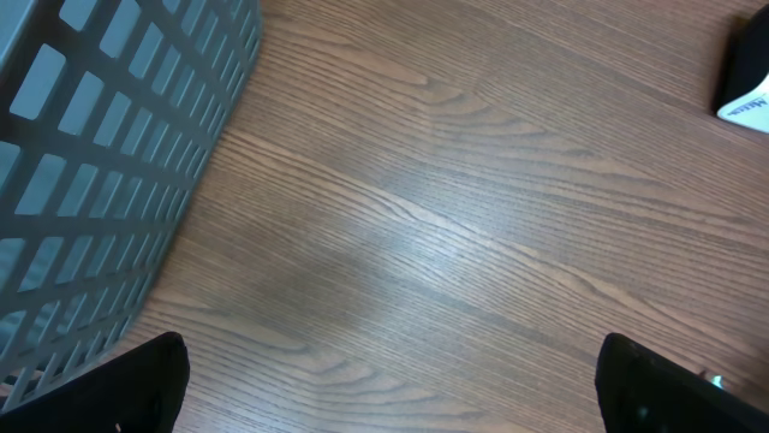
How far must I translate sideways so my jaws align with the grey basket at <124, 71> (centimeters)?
11.9 cm to the left
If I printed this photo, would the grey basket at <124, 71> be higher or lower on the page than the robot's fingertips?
higher
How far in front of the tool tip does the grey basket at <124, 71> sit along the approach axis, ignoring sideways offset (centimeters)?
around 11.6 cm
